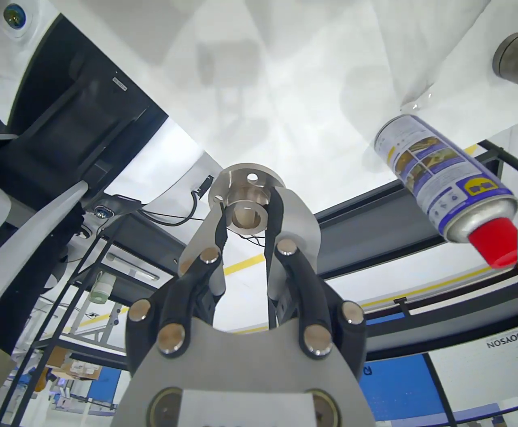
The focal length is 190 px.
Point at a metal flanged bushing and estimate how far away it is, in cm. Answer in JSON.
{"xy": [243, 186], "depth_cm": 12.3}
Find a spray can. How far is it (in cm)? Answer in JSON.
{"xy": [445, 166], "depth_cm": 16.9}
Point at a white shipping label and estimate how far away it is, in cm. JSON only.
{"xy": [202, 408], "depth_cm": 4.3}
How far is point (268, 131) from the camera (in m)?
0.268
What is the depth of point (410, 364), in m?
1.701
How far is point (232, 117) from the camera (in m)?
0.257
